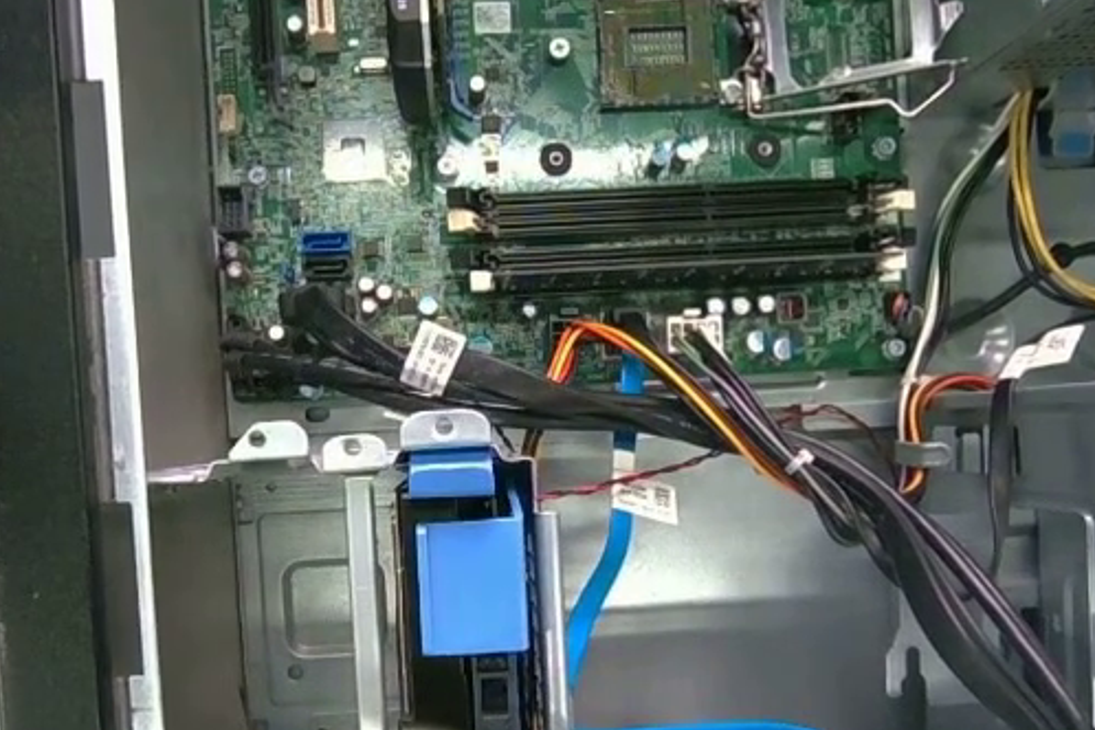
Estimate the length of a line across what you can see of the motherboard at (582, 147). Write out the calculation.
Physical size ≈ 24.5 cm
Opposite edges: (214, 147), (900, 147)
Size in pixels = 900 - 214 = 686 px
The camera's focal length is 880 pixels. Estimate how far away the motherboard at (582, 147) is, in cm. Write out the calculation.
Distance from the camera = focal length · physical size / size in pixels = 880 · 24.5 / 686 = 31.4 cm
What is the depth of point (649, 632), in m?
0.333
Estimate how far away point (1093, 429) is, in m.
0.226
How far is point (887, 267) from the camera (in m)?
0.295
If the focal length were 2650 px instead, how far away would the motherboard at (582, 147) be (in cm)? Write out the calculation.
Distance from the camera = focal length · physical size / size in pixels = 2650 · 24.5 / 686 = 94.6 cm
